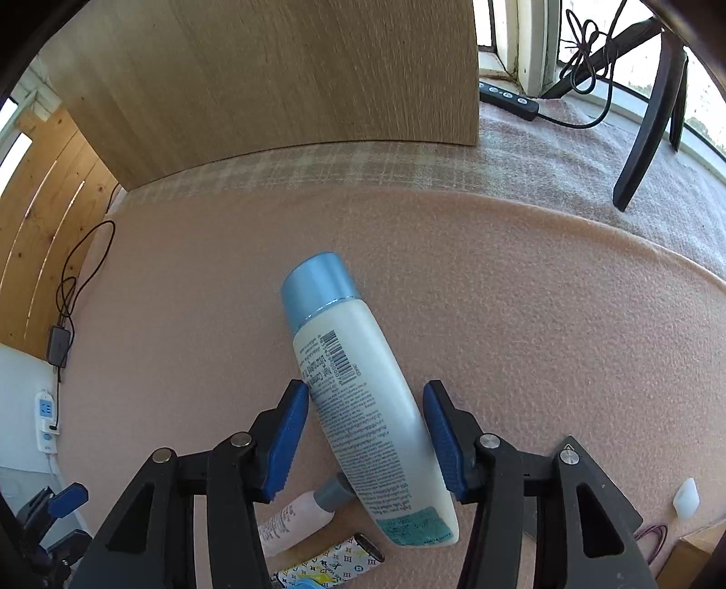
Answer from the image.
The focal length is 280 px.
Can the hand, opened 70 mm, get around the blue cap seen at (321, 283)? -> Yes.
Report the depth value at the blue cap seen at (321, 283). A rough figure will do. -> Roughly 121 mm.
